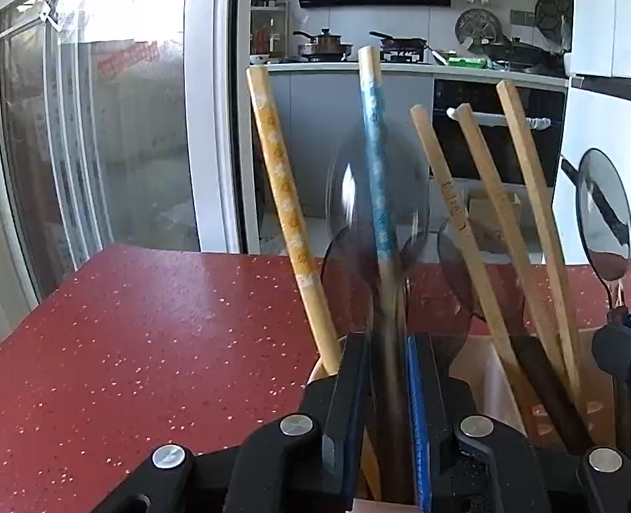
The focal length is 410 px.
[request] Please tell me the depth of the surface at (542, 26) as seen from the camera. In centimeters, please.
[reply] about 171.8 cm
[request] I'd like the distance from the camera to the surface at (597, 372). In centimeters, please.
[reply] about 13.7 cm
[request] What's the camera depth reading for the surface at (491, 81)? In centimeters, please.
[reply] about 154.8 cm
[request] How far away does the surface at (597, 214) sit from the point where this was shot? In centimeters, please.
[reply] about 12.6 cm
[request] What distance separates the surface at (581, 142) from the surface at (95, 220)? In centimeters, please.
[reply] about 118.4 cm
